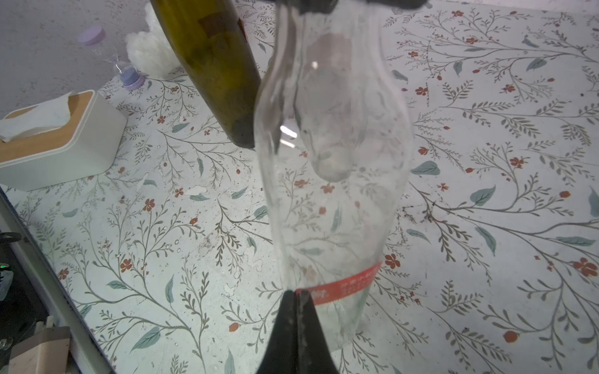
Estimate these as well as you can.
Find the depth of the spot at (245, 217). about 10.9 inches
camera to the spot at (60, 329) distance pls about 9.5 inches
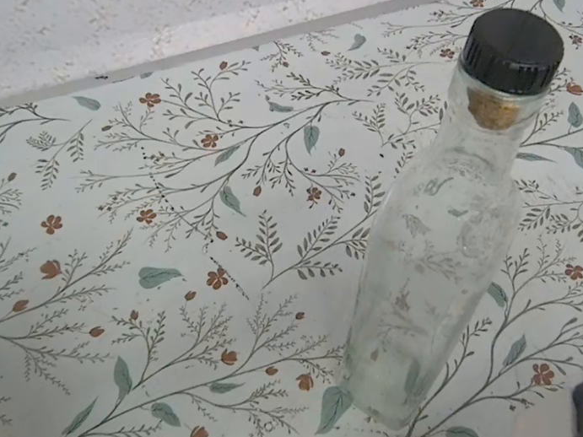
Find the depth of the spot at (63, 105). about 20.4 inches
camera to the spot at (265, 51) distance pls about 22.2 inches
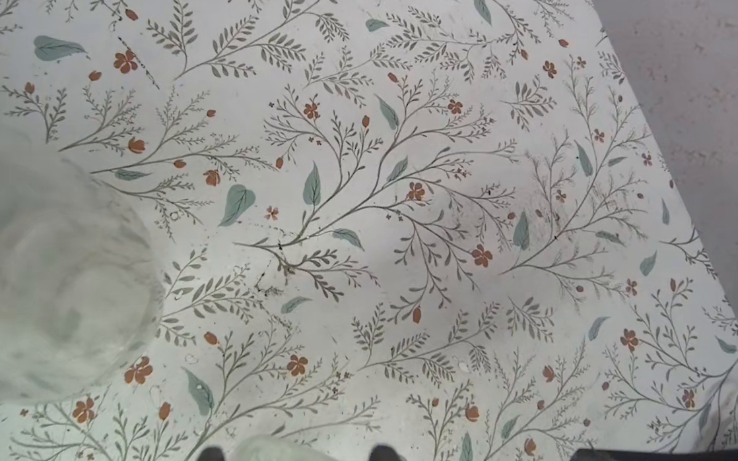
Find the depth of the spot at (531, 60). about 18.0 inches
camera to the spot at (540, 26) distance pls about 18.6 inches
